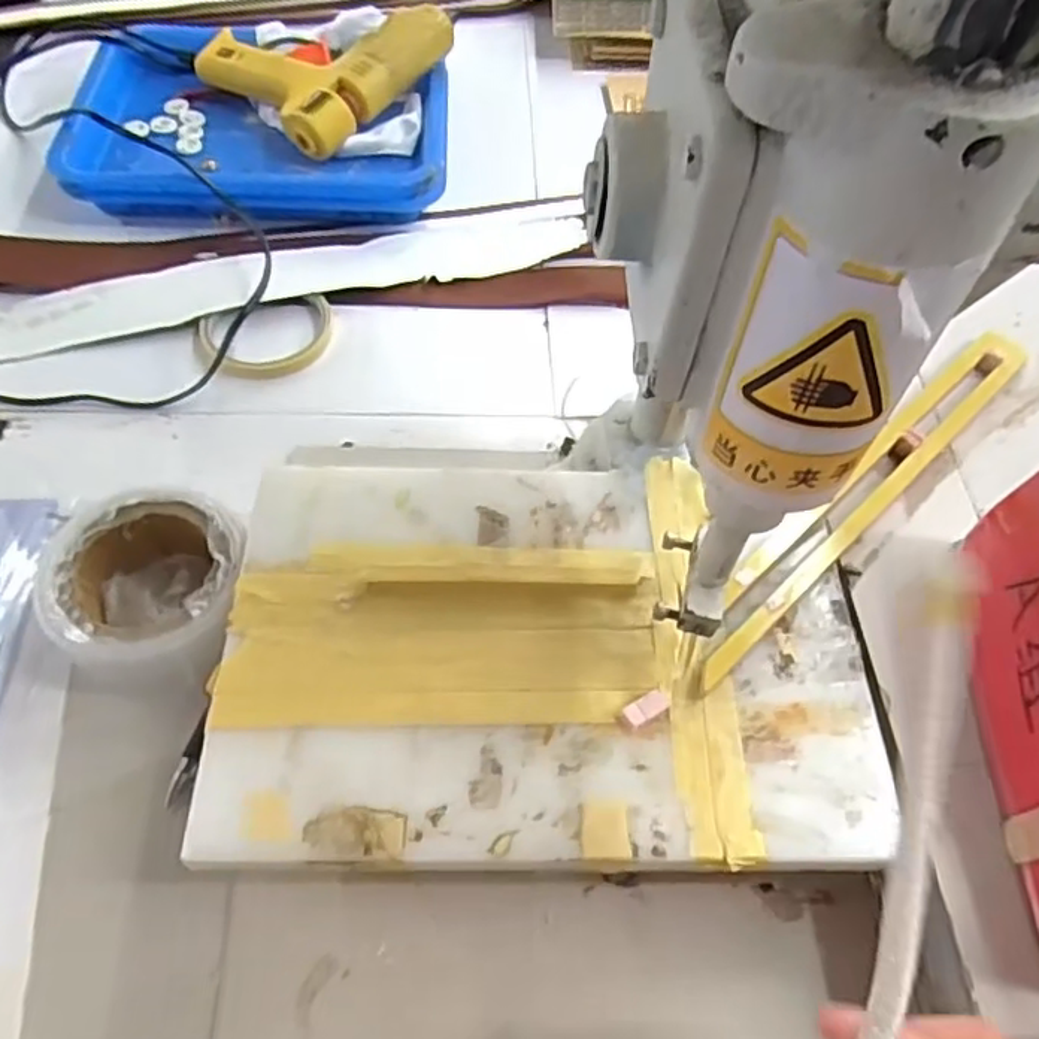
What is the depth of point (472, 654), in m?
0.39
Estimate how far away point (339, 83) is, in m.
0.67
